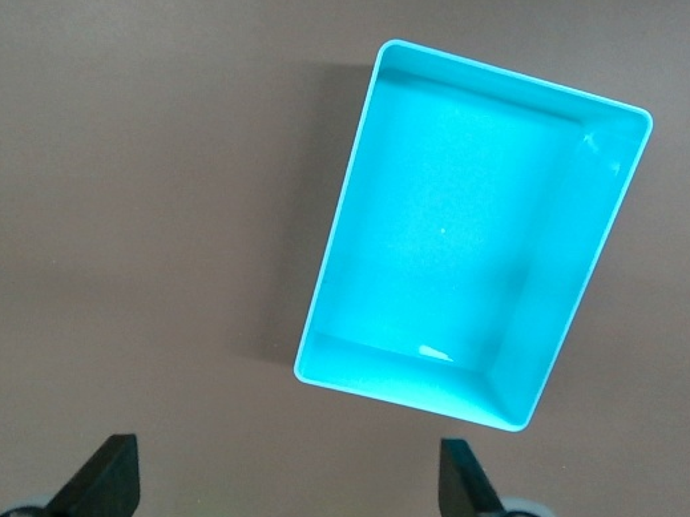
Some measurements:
(1) How wide should I open the fingers to get around the bin (mm)?
Solution: 254
(2) Can you tell how far the bin is from the camera (mm)?
Solution: 554
